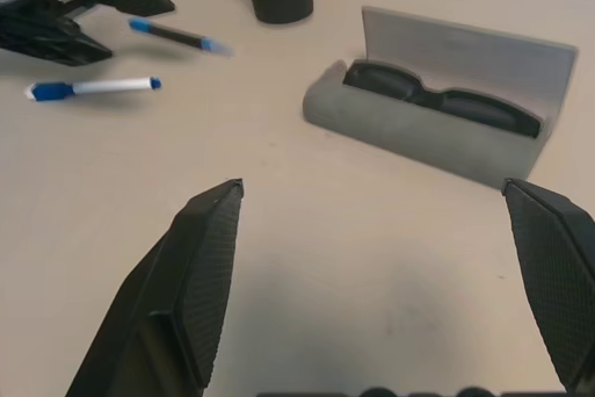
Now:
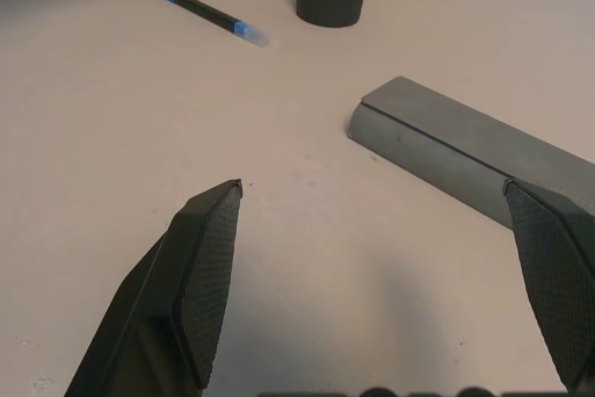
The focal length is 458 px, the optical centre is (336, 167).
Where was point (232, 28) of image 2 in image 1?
[200, 45]
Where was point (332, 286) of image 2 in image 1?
[295, 246]
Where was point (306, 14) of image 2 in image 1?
[265, 16]
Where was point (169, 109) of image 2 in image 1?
[151, 128]
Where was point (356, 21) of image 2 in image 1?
[310, 13]
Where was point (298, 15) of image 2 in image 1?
[258, 19]
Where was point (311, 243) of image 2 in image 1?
[276, 215]
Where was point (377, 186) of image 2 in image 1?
[333, 157]
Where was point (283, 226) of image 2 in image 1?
[252, 206]
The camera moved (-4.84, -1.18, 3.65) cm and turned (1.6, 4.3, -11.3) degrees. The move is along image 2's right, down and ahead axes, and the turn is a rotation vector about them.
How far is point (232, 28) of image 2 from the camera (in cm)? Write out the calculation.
Match in image 1: (200, 45)
Lens distortion: small
Without the rotation = (200, 45) rotated by (-1.6, -4.3, 11.3) degrees = (189, 28)
Shift in x = 189 - 232 = -43 px
Pixels from centre = 189 - 336 = -147 px
Depth = (focal length × move right - pixels from centre × move ahead) / shift = (458 × (-4.84) - (-147) × 3.65) / (-43) = (-2216.72 - (-536.55)) / (-43) = -1680.17 / (-43) = 39.1 cm
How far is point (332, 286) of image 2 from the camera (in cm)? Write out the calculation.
Match in image 1: (295, 246)
Lens distortion: small
Without the rotation = (295, 246) rotated by (-1.6, -4.3, 11.3) degrees = (244, 247)
Shift in x = 244 - 332 = -88 px
Pixels from centre = 244 - 336 = -92 px
Depth = (focal length × move right - pixels from centre × move ahead) / shift = (458 × (-4.84) - (-92) × 3.65) / (-88) = (-2216.72 - (-335.8)) / (-88) = -1880.92 / (-88) = 21.4 cm
